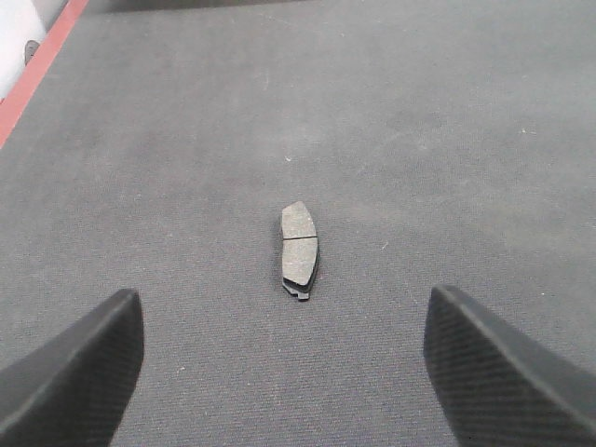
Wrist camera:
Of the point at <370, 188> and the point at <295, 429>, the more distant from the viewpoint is the point at <370, 188>.
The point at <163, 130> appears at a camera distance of 59.4 cm.
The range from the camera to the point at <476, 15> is 74.5 cm.
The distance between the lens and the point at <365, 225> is 45.7 cm.
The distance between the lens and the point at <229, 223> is 47.4 cm.
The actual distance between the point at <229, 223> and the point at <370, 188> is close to 15.4 cm.
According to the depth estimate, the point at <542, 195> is 46.8 cm from the camera.
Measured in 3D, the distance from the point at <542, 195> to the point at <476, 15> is 40.7 cm.
